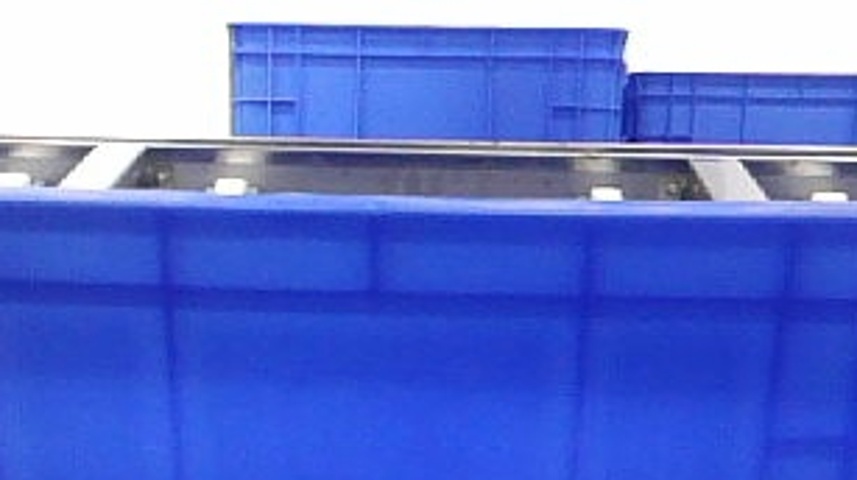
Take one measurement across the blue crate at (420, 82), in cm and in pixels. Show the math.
Actual size: about 42.7 cm
Edge pixels: (232, 80), (623, 85)
Size in pixels = sqrt((623 - 232)^2 + (85 - 80)^2) = 391 px
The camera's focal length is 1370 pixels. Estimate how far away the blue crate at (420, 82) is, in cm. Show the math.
Distance = focal length * actual size / size in pixels = 1370 * 42.7 / 391 = 149.6 cm
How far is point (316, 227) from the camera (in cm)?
44.9
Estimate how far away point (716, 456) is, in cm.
47.5
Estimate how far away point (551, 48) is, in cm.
149.3
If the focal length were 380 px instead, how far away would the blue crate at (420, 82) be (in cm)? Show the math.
Distance = focal length * actual size / size in pixels = 380 * 42.7 / 391 = 41.5 cm
